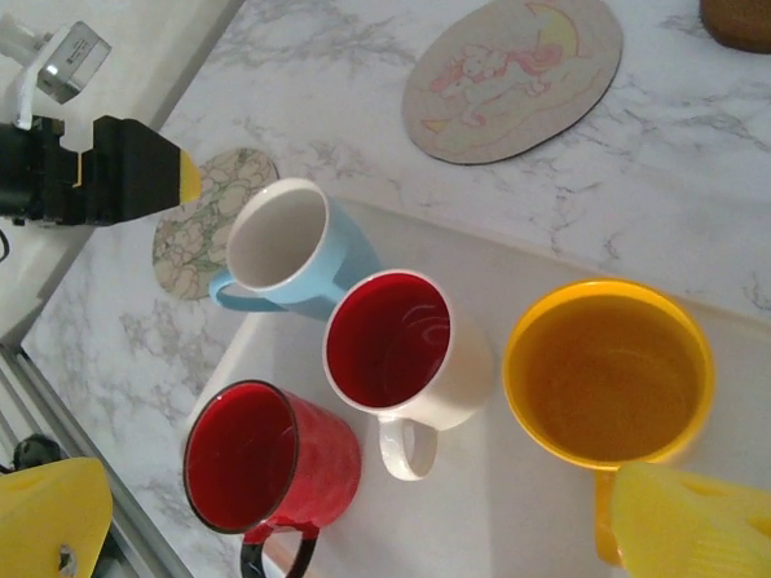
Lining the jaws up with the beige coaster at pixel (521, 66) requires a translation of 5.2 inches to the right and 2.6 inches up.
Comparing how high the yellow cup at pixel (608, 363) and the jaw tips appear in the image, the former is higher.
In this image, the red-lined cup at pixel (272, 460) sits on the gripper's left.
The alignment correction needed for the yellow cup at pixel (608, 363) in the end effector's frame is 5.6 inches to the right and 3.5 inches down.
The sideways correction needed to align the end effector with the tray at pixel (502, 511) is 3.3 inches to the right.
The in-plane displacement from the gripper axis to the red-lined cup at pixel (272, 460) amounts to 2.6 inches to the left and 7.9 inches down.
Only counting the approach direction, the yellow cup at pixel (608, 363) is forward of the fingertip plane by 7.1 inches.
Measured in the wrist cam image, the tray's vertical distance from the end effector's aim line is 6.7 inches down.
